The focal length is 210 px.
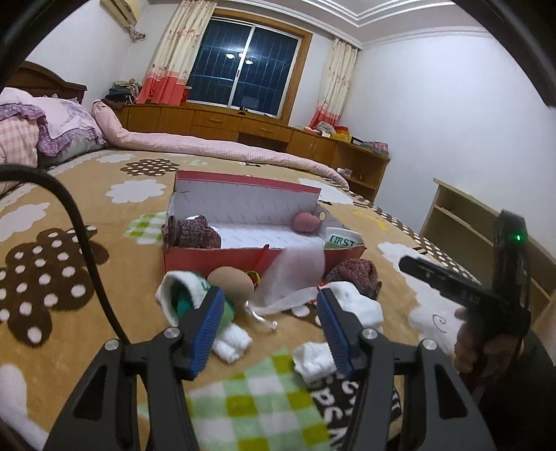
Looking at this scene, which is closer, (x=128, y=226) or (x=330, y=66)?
(x=128, y=226)

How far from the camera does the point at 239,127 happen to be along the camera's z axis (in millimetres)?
2086

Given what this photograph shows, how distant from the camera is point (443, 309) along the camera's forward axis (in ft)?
0.901

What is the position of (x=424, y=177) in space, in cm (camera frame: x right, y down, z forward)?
(133.0, -51.0, 140.2)

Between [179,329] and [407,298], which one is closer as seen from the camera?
[179,329]

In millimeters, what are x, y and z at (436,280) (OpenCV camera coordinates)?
(159, 41, 152)

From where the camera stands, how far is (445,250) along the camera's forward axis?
1055mm

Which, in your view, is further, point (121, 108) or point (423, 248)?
point (121, 108)

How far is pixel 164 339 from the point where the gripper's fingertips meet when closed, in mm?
73

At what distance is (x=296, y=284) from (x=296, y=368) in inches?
4.04

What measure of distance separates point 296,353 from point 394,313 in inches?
6.98

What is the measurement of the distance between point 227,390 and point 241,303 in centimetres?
8.2

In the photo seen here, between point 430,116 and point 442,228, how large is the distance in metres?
1.072

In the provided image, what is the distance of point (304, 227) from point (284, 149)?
220.5cm

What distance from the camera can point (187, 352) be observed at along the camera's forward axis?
68 mm

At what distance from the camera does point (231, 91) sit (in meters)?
2.282

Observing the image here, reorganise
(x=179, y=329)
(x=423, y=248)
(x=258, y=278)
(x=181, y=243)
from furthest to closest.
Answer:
(x=423, y=248) > (x=258, y=278) > (x=181, y=243) > (x=179, y=329)

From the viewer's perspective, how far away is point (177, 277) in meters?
0.143

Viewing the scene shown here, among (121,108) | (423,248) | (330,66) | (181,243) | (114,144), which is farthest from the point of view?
(330,66)

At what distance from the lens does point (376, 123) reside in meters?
1.925

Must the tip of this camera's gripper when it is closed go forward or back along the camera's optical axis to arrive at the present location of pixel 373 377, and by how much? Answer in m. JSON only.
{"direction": "back", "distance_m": 0.079}

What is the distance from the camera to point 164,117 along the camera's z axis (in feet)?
5.891

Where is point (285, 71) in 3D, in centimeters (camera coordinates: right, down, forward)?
(23.1, -232.2, 229.6)

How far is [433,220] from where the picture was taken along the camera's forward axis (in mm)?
1084

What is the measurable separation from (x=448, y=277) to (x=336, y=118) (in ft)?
9.867

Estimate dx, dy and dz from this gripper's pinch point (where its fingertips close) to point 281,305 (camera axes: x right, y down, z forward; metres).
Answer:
(0.013, 0.036, 0.084)

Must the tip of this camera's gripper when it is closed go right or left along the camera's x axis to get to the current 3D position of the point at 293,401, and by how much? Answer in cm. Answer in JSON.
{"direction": "right", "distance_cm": 2.0}
